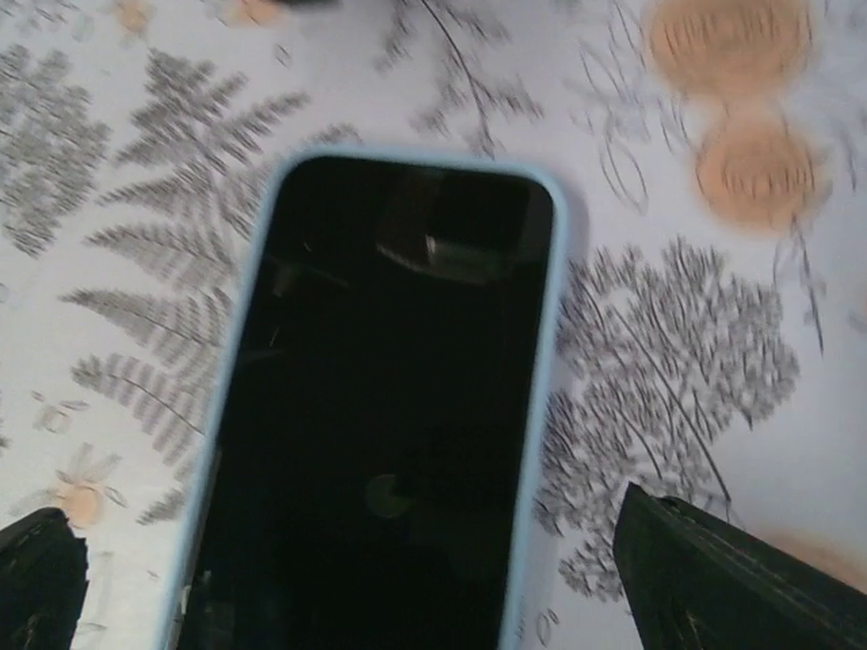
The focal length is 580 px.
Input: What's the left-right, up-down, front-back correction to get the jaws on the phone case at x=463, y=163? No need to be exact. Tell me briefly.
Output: 26 mm right, 46 mm up and 86 mm forward, gripper frame.
